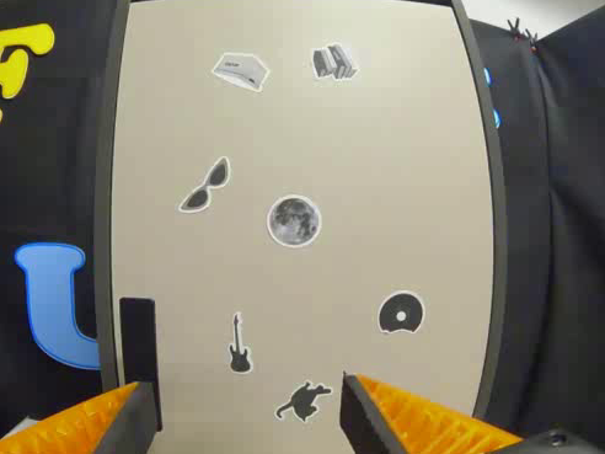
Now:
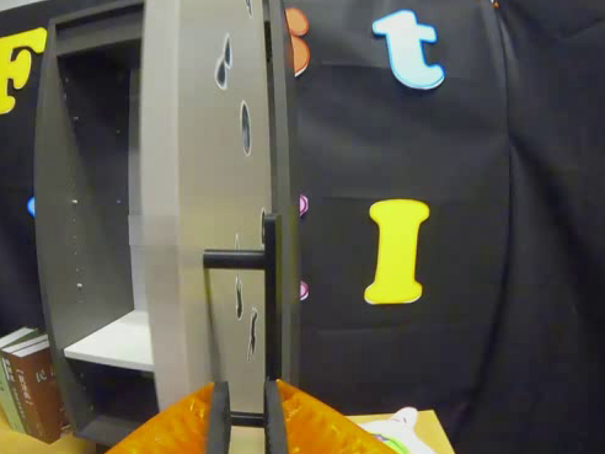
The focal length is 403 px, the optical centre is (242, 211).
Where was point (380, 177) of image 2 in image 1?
hidden
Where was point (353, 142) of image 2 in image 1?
hidden
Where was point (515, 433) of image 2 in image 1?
out of view
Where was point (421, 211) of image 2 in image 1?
hidden
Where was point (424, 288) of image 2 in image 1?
hidden
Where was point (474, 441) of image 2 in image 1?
out of view
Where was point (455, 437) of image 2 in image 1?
out of view
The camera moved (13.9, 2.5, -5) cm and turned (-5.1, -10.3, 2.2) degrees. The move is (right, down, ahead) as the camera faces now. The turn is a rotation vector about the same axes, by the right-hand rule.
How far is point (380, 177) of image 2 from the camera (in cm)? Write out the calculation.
Match in image 1: hidden, so can't triangulate
Depth by eye ≈ 95.7 cm
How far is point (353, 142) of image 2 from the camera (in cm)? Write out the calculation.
Match in image 1: hidden, so can't triangulate
Depth by eye ≈ 96.3 cm
